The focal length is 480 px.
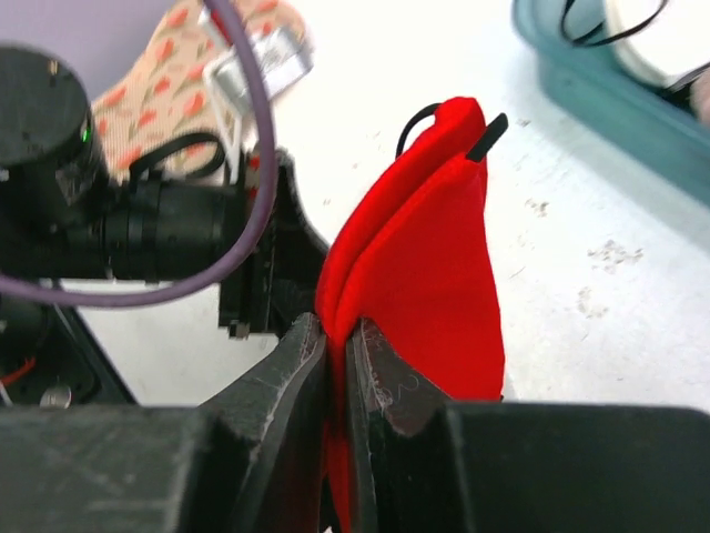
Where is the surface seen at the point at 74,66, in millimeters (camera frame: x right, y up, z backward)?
(-357, 255, -601)

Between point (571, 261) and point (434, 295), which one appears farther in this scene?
point (571, 261)

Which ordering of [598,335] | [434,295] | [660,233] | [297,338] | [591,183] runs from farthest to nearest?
[591,183] → [660,233] → [598,335] → [434,295] → [297,338]

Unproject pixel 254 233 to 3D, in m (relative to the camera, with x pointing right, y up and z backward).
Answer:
(-0.045, 0.015, -0.215)

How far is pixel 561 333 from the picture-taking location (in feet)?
1.167

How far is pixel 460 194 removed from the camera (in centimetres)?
14.4

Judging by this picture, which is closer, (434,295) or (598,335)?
(434,295)

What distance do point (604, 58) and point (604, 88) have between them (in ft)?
0.355

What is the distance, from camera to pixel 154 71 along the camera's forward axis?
20.57 inches

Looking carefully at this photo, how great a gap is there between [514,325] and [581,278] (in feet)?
0.214

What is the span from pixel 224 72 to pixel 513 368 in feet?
0.895

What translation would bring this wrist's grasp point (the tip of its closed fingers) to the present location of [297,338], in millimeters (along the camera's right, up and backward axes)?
(-8, 1, 31)

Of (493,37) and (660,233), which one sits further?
(493,37)

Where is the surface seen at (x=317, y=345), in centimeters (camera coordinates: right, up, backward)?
(-0.9, -1.9, -11.5)

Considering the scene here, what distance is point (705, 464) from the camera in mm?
32

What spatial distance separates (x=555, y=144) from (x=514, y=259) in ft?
0.402

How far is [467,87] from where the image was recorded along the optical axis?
48.7 centimetres

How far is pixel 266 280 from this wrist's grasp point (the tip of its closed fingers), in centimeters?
11.6

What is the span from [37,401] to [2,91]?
0.335 metres

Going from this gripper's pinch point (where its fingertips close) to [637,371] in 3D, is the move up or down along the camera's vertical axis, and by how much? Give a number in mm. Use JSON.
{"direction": "down", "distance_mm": 54}

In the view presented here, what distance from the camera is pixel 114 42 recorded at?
0.616m

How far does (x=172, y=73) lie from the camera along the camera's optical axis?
51.2cm

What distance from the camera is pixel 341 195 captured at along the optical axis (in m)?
0.455

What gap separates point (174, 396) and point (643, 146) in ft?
1.408

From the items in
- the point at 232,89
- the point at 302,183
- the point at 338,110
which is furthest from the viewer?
the point at 338,110

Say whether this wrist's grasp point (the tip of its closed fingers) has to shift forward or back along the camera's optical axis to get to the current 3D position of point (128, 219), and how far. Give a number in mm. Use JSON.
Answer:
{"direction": "forward", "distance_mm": 80}

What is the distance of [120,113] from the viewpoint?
0.508 m
